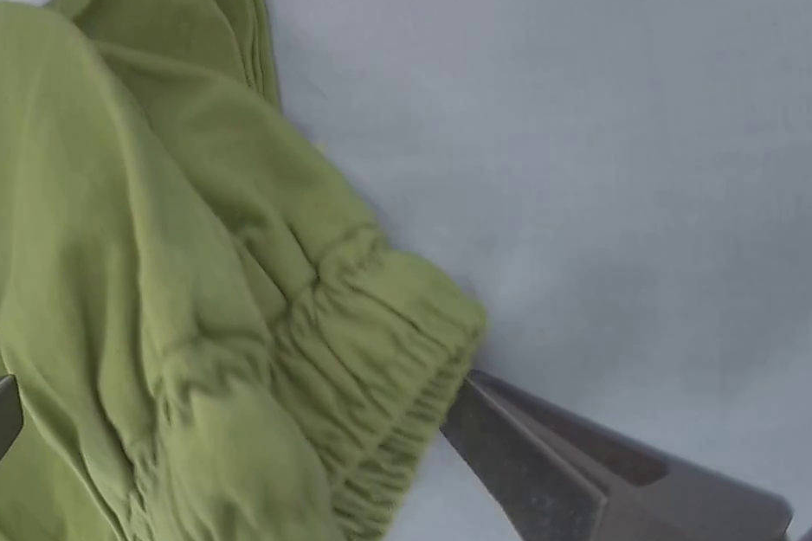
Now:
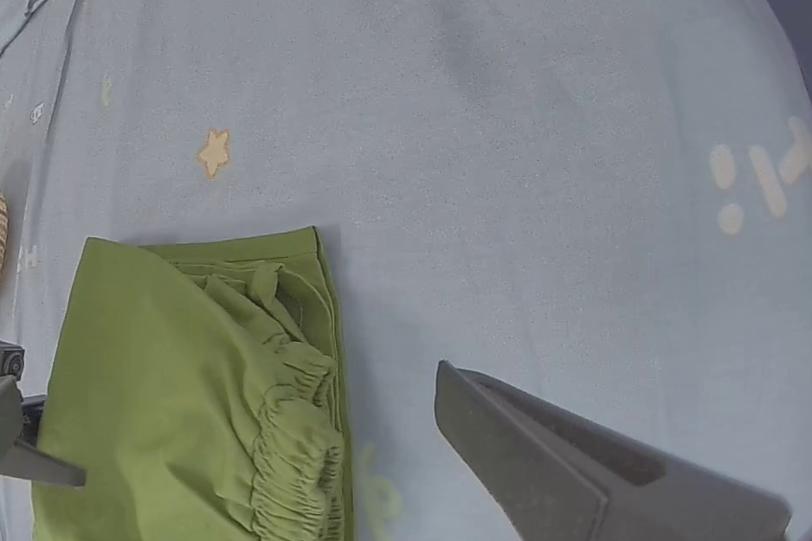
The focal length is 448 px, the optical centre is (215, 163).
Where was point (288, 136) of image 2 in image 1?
out of view
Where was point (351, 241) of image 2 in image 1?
out of view
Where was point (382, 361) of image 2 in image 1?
out of view
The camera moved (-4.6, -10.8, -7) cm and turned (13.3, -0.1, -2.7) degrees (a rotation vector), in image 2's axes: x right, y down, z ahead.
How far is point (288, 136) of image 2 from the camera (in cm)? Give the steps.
Match in image 1: out of view, so can't triangulate
Depth ≈ 27.5 cm
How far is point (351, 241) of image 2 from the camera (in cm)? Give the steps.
Match in image 1: out of view, so can't triangulate
Depth ≈ 22.2 cm
